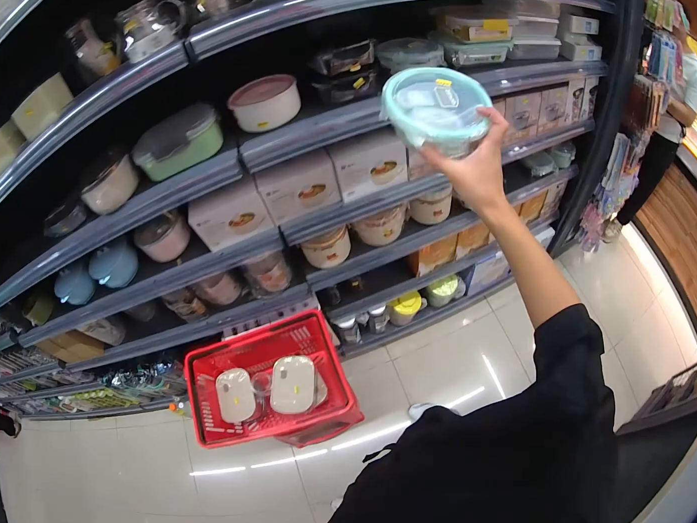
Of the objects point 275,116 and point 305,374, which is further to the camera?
point 305,374

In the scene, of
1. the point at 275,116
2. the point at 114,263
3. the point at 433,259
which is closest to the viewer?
the point at 275,116

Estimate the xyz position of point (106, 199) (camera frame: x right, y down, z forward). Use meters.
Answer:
(-0.481, -0.116, 0.466)

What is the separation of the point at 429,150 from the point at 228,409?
3.173 ft

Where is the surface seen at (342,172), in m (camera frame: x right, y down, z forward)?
(-0.011, -0.197, 0.665)

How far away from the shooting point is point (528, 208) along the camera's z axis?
1126 millimetres

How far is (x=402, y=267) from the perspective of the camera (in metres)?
1.321

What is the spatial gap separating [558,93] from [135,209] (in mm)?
1182

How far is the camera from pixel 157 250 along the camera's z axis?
0.671 m

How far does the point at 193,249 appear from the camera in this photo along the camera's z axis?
2.387 ft

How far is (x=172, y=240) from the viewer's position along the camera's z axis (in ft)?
2.247

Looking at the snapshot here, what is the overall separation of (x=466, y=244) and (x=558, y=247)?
0.788 m

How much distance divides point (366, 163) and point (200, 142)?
0.361 meters

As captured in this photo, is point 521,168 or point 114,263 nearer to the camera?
point 114,263

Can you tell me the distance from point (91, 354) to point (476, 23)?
1.705 m

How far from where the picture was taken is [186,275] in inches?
28.91

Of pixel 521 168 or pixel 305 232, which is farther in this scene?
pixel 521 168

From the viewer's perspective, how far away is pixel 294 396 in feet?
2.796

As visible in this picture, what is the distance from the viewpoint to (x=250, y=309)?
0.943 metres

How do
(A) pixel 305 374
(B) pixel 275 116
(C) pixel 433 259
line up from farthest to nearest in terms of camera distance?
(C) pixel 433 259, (A) pixel 305 374, (B) pixel 275 116

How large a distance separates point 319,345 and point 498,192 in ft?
2.731

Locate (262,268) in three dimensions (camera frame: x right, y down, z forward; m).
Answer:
(-0.241, 0.022, 0.849)

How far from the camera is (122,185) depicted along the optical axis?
1.598 ft
